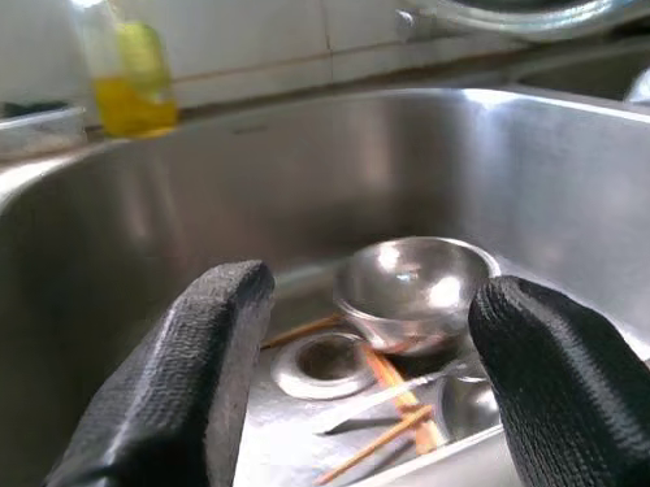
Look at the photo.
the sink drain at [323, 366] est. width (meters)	0.083
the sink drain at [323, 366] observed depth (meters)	0.498
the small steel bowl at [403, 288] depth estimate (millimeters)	524
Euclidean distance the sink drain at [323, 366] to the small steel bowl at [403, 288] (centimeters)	10.9
